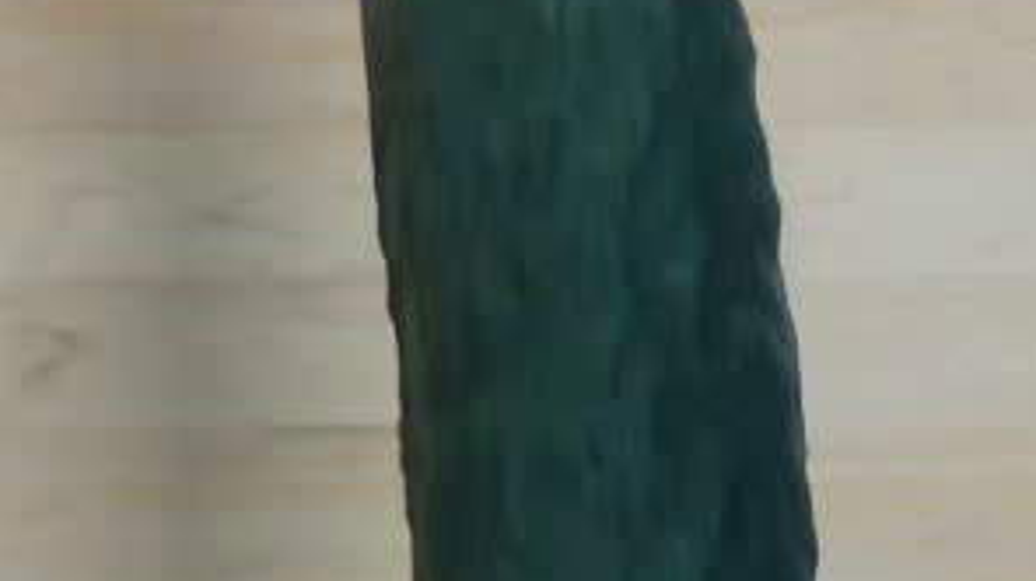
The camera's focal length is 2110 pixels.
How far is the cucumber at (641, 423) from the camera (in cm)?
16.9
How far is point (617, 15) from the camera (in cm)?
16.9
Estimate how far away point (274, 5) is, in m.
0.34
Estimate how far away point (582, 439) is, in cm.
16.3
